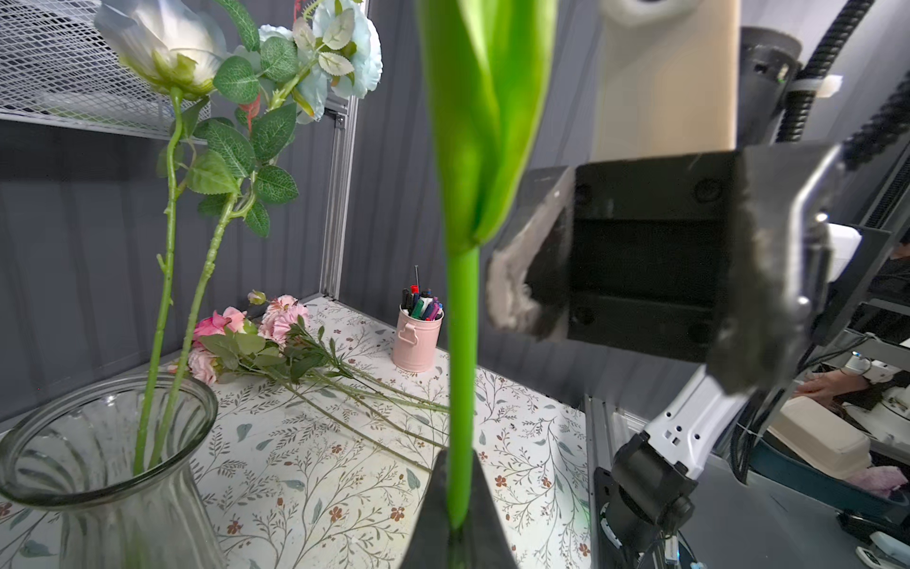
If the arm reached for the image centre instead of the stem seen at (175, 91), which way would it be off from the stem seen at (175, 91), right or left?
Right

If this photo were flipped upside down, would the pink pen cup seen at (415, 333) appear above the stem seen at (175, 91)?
Yes

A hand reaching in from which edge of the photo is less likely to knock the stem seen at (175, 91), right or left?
Right

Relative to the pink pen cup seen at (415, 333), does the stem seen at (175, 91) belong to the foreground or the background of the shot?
The foreground

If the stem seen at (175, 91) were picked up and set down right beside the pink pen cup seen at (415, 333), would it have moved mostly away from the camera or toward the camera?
Away from the camera

